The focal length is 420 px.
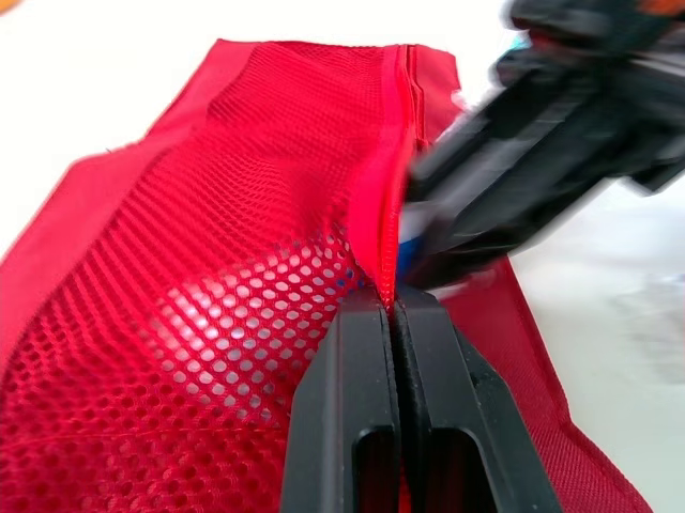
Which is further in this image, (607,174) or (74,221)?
(74,221)

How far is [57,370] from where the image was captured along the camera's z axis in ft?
0.356

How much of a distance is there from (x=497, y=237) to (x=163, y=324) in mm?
93

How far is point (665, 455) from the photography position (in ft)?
0.385

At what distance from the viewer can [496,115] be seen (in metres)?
0.123

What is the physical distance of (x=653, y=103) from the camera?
9.6 centimetres

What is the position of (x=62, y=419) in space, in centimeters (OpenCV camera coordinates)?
(-6.9, 3.9, 10.0)

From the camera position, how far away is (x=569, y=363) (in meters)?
0.140

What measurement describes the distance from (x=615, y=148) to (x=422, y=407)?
8.7 centimetres

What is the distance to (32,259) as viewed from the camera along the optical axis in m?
0.155

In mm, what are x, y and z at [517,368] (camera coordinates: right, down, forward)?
(57, 36, 138)

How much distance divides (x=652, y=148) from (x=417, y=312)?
7.9 centimetres

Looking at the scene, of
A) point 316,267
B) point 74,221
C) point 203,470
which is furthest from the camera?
point 74,221

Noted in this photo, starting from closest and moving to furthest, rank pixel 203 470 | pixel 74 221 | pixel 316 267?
pixel 203 470 → pixel 316 267 → pixel 74 221

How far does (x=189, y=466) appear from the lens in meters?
0.091

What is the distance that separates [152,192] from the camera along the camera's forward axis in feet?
0.540

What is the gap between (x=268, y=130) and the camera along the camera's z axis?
0.192 metres

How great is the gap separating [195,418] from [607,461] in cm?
11.2

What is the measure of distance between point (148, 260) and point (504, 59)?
0.131 metres

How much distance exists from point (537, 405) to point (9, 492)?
0.139 meters

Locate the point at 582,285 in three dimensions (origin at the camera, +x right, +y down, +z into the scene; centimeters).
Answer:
(9.2, 1.0, 16.2)

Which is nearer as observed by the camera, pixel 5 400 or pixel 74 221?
pixel 5 400
